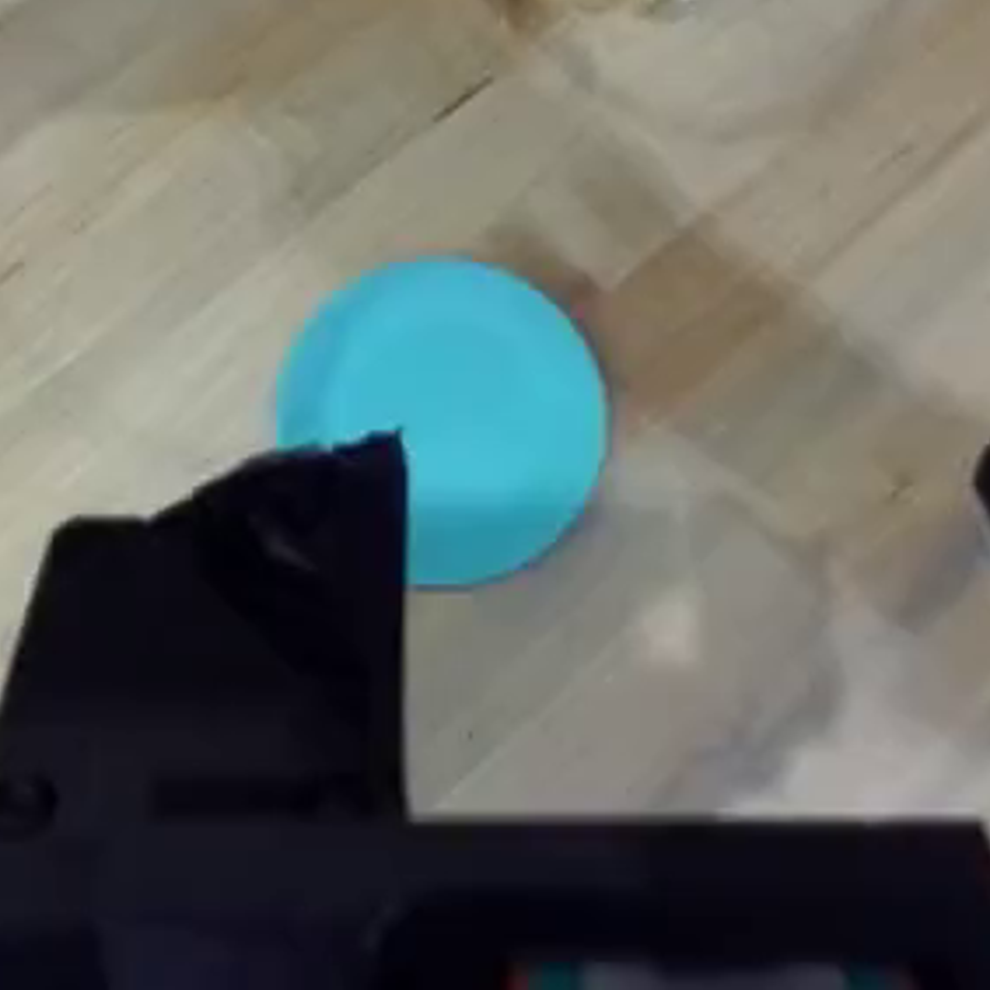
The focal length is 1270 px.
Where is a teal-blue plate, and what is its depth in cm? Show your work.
Pixel: (442, 418)
Edge pixels: (331, 291), (568, 528)
Size in the image = √((568 − 331)² + (528 − 291)²) = 335 px
True size ≈ 11.7 cm
Distance = focal length × true size ÷ size in the image = 1270 × 11.7 ÷ 335 = 44.4 cm
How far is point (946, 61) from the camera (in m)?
0.484
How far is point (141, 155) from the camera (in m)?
0.469
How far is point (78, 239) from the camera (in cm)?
46.2
